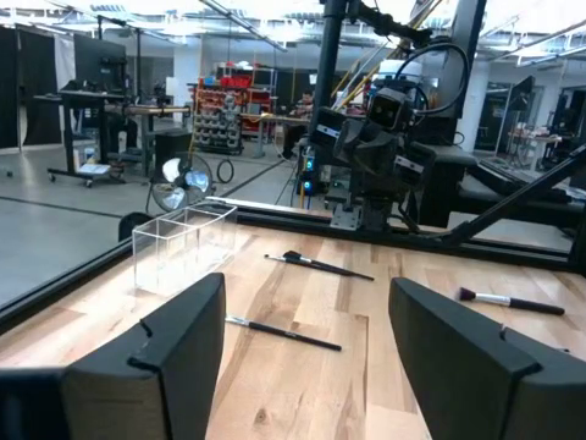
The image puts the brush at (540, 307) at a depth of 40.4 centimetres.
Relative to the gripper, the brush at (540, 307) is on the right.
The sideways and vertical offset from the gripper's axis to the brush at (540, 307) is 26.1 centimetres right and 16.4 centimetres down.
